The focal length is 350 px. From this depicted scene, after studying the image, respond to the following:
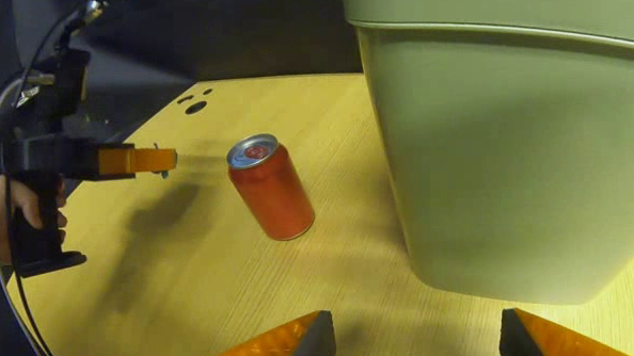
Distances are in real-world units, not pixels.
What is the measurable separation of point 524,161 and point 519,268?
10.7cm

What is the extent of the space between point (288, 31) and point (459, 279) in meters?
0.540

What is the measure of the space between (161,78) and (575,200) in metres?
0.940

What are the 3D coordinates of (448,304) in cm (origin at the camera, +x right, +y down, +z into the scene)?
(10.3, 12.1, 25.1)

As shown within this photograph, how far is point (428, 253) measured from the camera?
0.743 feet

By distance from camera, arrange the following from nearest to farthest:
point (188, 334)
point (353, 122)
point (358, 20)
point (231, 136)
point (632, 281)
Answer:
1. point (358, 20)
2. point (632, 281)
3. point (188, 334)
4. point (353, 122)
5. point (231, 136)

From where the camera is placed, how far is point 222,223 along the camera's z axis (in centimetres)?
41.6

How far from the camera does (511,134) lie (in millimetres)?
124

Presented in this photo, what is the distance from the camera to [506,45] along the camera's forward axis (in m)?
0.097

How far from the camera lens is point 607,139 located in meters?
0.099

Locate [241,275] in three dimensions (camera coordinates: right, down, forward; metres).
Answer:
(-0.084, 0.114, 0.345)

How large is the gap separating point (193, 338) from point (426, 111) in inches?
12.67

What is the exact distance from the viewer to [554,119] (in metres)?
0.108

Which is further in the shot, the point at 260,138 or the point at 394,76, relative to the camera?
the point at 260,138

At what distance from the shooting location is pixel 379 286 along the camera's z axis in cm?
28.7

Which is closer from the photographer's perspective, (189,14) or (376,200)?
(376,200)

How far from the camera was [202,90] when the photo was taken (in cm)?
80.6

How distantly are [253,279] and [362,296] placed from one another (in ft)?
0.384

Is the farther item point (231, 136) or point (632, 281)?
point (231, 136)

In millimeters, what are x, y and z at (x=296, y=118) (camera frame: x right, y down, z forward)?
(-37, -108, 556)

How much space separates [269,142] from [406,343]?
23.2 cm

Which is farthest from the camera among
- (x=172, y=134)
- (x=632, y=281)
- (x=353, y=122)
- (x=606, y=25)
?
(x=172, y=134)

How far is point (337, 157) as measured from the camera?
1.472ft
